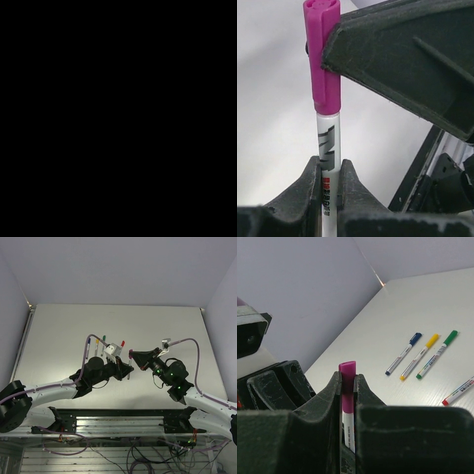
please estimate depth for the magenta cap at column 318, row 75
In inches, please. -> ~3.7 inches
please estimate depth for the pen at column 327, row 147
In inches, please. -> ~4.4 inches
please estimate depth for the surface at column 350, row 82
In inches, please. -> ~18.8 inches
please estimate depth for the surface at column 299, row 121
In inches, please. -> ~14.6 inches
